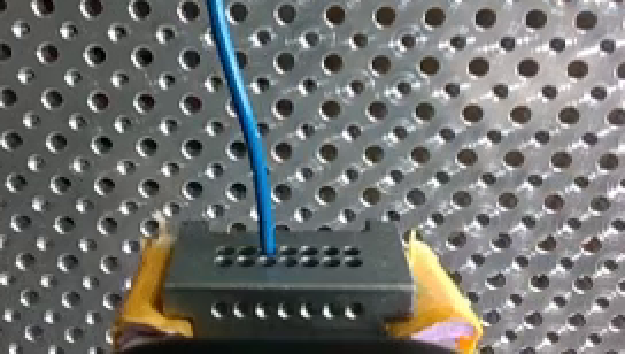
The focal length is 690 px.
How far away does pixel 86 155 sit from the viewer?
0.996ft

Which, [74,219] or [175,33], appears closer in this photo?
[175,33]

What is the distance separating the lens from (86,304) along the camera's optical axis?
1.090 feet

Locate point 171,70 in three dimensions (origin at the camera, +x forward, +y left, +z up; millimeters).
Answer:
(290, 60, 45)

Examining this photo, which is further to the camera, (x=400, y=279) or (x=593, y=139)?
(x=593, y=139)

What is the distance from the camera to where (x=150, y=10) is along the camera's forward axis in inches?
11.07

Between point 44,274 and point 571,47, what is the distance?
25.6 cm

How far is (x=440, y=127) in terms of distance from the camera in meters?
0.300

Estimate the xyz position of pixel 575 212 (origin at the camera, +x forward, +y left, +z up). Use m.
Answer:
(0.315, -0.117, -0.016)

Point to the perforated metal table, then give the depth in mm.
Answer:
(534, 102), 296 mm

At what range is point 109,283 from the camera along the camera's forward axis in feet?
1.076

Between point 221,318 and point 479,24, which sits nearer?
point 221,318

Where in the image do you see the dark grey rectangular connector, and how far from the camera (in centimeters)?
(290, 260), 12.0 centimeters

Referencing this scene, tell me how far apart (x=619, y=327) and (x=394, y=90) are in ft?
0.528

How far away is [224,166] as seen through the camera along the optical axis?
306mm

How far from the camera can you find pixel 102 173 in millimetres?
307

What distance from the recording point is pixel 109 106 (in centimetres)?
29.5

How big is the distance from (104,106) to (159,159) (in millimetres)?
33

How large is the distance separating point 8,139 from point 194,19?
10.1 cm

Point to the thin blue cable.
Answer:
(240, 88)
